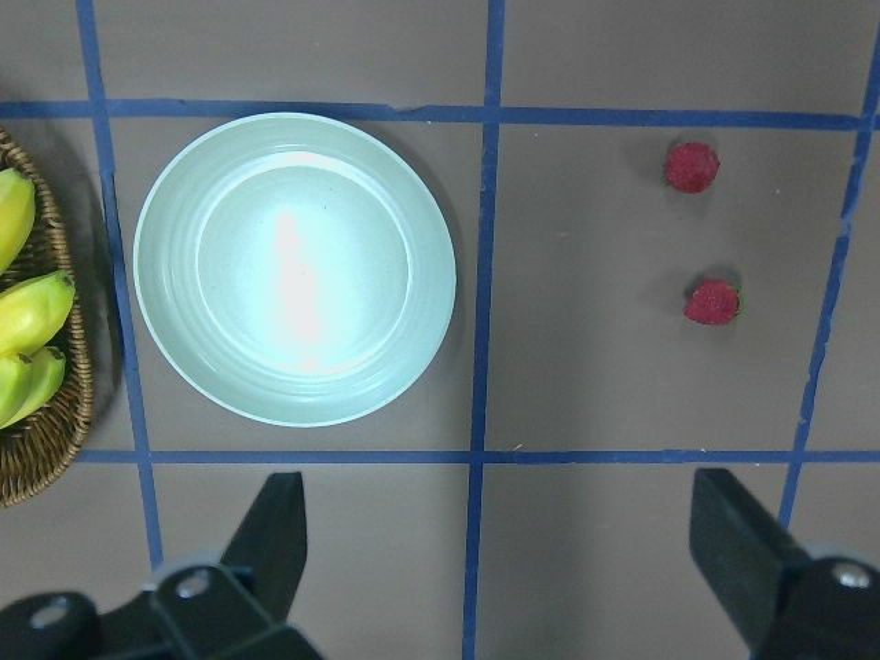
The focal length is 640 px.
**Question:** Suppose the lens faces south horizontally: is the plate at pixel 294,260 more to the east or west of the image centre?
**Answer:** east

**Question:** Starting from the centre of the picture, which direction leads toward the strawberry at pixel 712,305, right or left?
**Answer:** right

